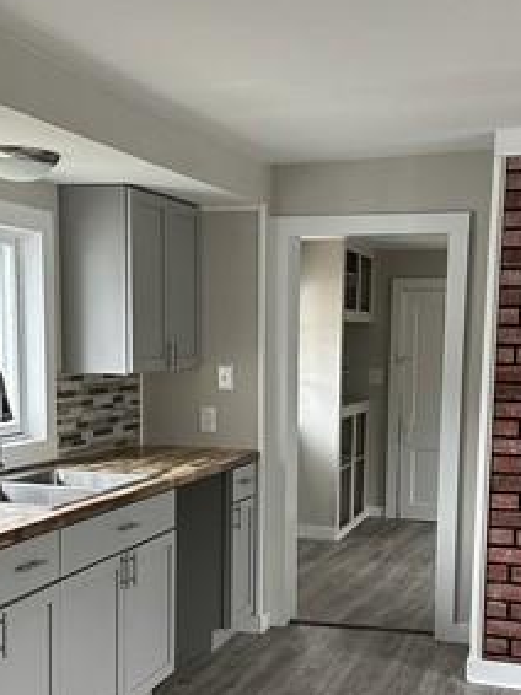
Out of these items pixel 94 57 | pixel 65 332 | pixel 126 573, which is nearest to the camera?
pixel 94 57

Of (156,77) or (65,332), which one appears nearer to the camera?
(156,77)

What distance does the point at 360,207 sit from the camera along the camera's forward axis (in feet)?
15.6

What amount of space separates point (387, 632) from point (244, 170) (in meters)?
2.35

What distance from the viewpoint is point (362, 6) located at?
2.55m

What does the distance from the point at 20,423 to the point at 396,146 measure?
202 cm

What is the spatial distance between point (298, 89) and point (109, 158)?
721mm

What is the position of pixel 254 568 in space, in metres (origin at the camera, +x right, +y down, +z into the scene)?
(-0.03, 1.10, 4.83)

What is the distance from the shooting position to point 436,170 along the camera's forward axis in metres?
4.61

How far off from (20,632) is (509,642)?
7.24 feet

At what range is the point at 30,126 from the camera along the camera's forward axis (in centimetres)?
305

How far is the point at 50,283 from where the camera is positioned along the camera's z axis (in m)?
4.24

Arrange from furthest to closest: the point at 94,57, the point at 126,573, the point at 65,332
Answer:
the point at 65,332 > the point at 126,573 > the point at 94,57

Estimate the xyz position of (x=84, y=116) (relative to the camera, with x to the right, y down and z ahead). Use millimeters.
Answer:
(-554, -722, 3253)

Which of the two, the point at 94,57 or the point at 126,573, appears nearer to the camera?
the point at 94,57

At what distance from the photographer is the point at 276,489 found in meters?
4.96

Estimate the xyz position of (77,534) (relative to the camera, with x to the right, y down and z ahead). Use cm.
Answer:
(-61, 62, 325)

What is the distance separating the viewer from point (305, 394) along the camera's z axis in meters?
6.81

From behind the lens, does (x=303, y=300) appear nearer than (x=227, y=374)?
No

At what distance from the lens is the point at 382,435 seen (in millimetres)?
7694

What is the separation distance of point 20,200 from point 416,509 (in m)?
4.58

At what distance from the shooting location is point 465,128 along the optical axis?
4041 millimetres

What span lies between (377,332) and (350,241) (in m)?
1.07
